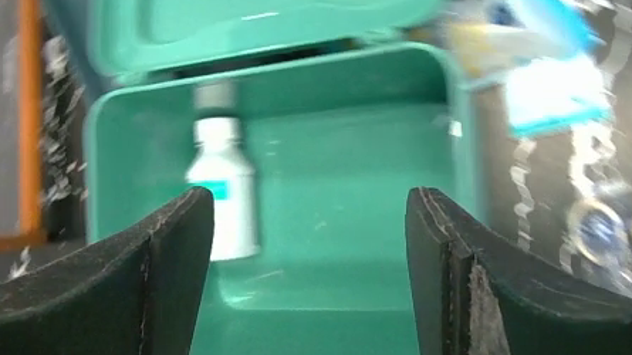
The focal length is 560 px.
Before grasping the white bottle at <219, 168>, should you move the gripper right?
A) No
B) Yes
Answer: A) No
How far must you still advance to be level with the white bottle at <219, 168>?
A) 47.2 cm
B) 84.5 cm
C) 26.4 cm
D) 14.8 cm
Answer: D) 14.8 cm
